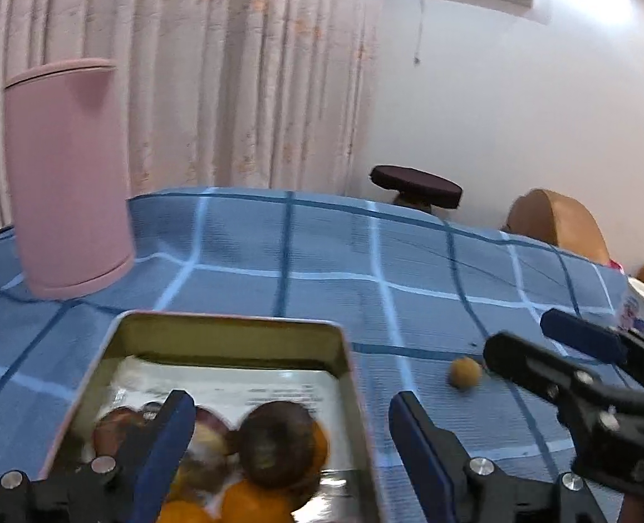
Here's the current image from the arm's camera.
How far does the spot at pixel 344,148 sit from the spot at pixel 475,210? Use centimetres. -> 109.5 centimetres
Find the depth of the spot at pixel 5,208. Use centimetres. -> 54.7 centimetres
I'd like to know the distance between the spot at pixel 446,490 and the spot at pixel 21,311. Use centimetres. -> 35.6 centimetres
Distance, the spot at pixel 5,208 to the spot at pixel 224,341? Use centimetres. -> 77.7 centimetres
Give me the depth of the spot at pixel 224,341. Use centimetres. -> 21.9 centimetres
The spot at pixel 21,311 is how far from the camera? Use centimetres. -> 23.0 centimetres
Depth to the spot at pixel 446,490, please. Use centimetres. -> 6.3 centimetres
